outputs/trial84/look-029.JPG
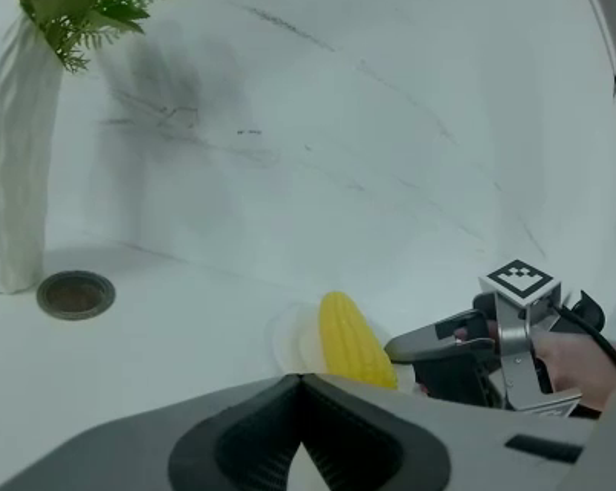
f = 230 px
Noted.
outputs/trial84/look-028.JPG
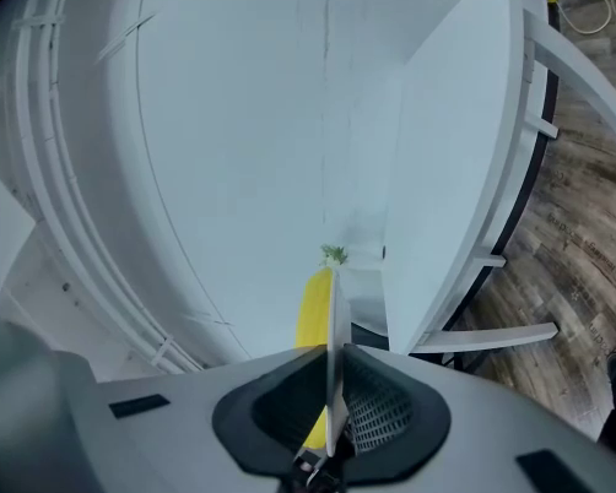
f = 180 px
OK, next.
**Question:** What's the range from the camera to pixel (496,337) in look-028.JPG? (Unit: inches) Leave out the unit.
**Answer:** 15.7

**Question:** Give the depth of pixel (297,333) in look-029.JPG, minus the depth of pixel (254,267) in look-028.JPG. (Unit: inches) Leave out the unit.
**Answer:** -41.3

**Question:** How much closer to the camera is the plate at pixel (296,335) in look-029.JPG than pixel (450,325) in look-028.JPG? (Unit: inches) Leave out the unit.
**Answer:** 38.7

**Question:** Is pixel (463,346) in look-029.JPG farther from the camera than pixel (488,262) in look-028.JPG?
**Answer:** no

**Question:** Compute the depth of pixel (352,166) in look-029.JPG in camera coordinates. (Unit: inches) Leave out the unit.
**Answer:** 11.7

